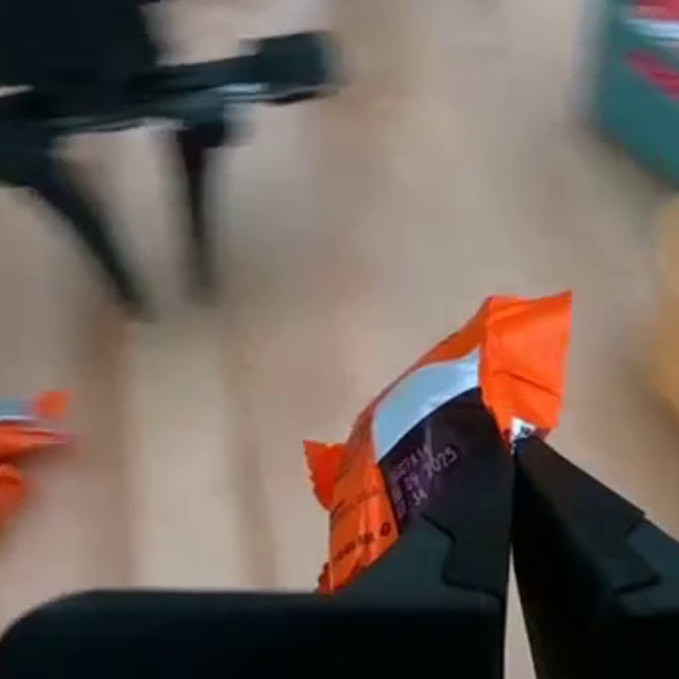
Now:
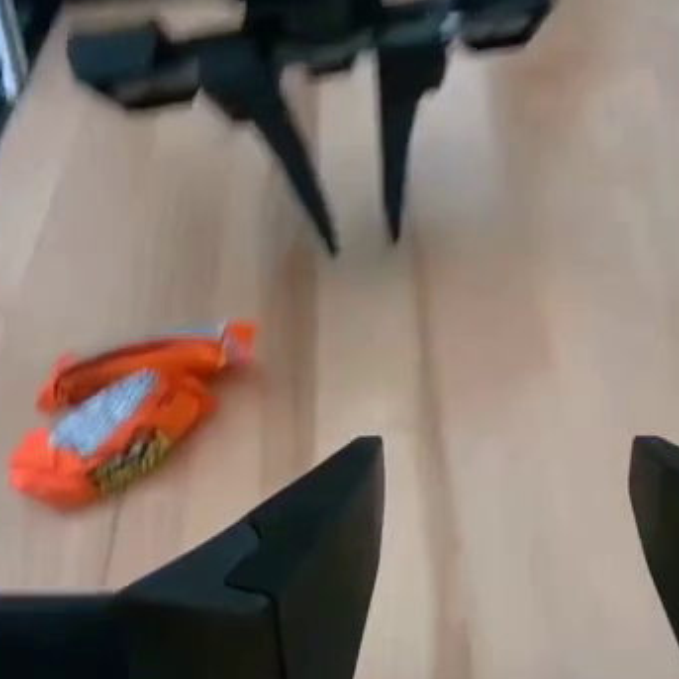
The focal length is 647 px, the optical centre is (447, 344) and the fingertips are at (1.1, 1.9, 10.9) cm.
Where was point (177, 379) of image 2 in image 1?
out of view
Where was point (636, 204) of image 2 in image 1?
[435, 239]
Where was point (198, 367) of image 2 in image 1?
[3, 453]
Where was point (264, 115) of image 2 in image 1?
[49, 190]
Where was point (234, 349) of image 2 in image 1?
[43, 425]
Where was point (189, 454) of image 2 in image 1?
[3, 542]
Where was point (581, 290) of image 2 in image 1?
[385, 324]
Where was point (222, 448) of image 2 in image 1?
[38, 531]
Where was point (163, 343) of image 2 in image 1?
out of view
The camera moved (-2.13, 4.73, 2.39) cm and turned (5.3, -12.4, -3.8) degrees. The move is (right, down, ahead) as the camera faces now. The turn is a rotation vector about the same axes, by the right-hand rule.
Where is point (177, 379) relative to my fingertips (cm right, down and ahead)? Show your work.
Match in image 1: out of view, so can't triangulate
Depth by eye ~ 23.8 cm
Right of the camera = (x - centre x) * depth / focal length = (177 - 447) * 23.8 / 647 = -9.9 cm
Down from the camera = (y - centre y) * depth / focal length = (379 - 344) * 23.8 / 647 = 1.3 cm
From the fingertips = (right, down, depth) - fingertips = (-9.9, 1.3, 23.8) - (1.1, 1.9, 10.9) = (-11.0, -0.6, 12.9) cm
Is that point where the fingertips would close? no
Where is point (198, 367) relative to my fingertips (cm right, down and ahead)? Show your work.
Match in image 1: (3, 453)
Lens distortion: small
Without the rotation = (3, 453) rotated by (-5.3, 12.4, 3.8) degrees = (172, 477)
Disparity in y = 477 - 367 = 110 px
Pixels from centre = 477 - 344 = 133 px
Depth = (focal length * move down - pixels from centre * move ahead) / disparity = (647 * 4.73 - 133 * 2.39) / 110 = (3060.31 - 317.87) / 110 = 2742.44 / 110 = 24.9 cm
Right of the camera = (x - centre x) * depth / focal length = (198 - 447) * 24.9 / 647 = -9.6 cm
Down from the camera = (y - centre y) * depth / focal length = (367 - 344) * 24.9 / 647 = 0.9 cm
From the fingertips = (right, down, depth) - fingertips = (-9.6, 0.9, 24.9) - (1.1, 1.9, 10.9) = (-10.7, -1.0, 14.0) cm
Is that point where the fingertips would close? no
